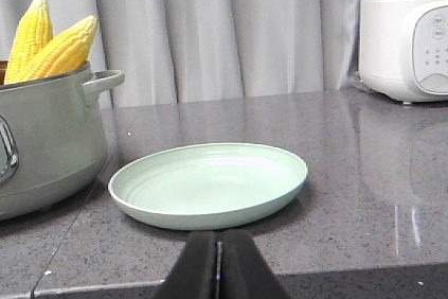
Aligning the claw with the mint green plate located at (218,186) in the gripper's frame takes 0.002 m right and 0.172 m down.
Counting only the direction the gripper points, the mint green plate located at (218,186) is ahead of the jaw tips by 0.391 m.
